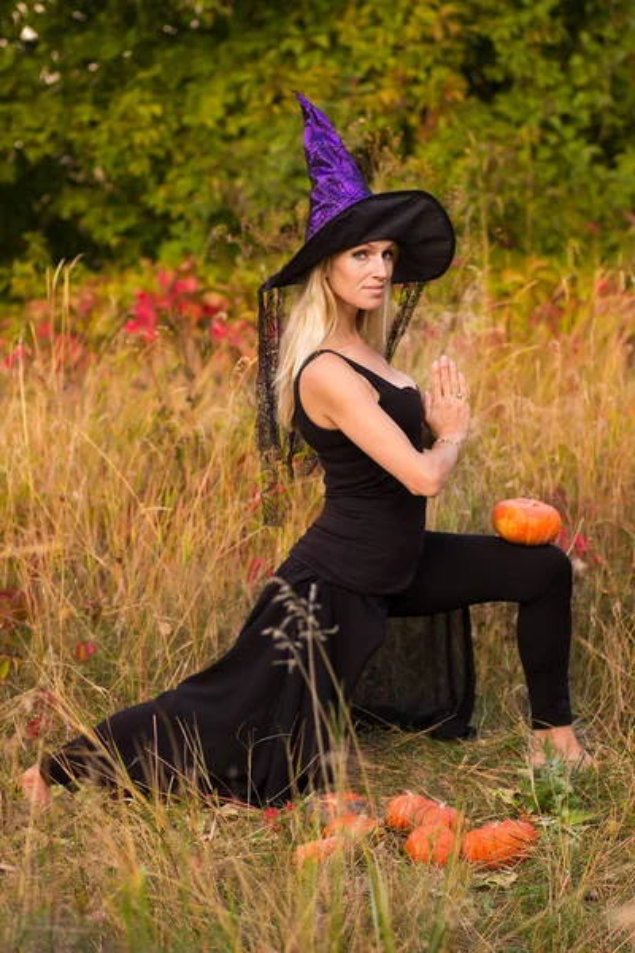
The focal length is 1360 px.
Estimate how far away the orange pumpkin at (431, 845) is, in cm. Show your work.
Endpoints: (405, 845), (456, 845)
Actual size ≈ 11.2 cm
Size in the image = 456 - 405 = 51 px
Distance = focal length · actual size / size in the image = 1360 · 11.2 / 51 = 298.7 cm
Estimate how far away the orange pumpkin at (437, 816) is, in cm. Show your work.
Endpoints: (417, 813), (464, 820)
Actual size ≈ 10.9 cm
Size in the image = √((464 - 417)² + (820 - 813)²) = 48 px
Distance = focal length · actual size / size in the image = 1360 · 10.9 / 48 = 308.8 cm
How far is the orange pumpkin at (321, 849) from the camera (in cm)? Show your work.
Endpoints: (293, 857), (342, 844)
Actual size ≈ 10.5 cm
Size in the image = √((342 - 293)² + (857 - 844)²) = 51 px
Distance = focal length · actual size / size in the image = 1360 · 10.5 / 51 = 280.0 cm
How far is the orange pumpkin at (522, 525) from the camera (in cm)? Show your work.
Endpoints: (491, 517), (562, 526)
Actual size ≈ 18.7 cm
Size in the image = √((562 - 491)² + (526 - 517)²) = 72 px
Distance = focal length · actual size / size in the image = 1360 · 18.7 / 72 = 353.2 cm
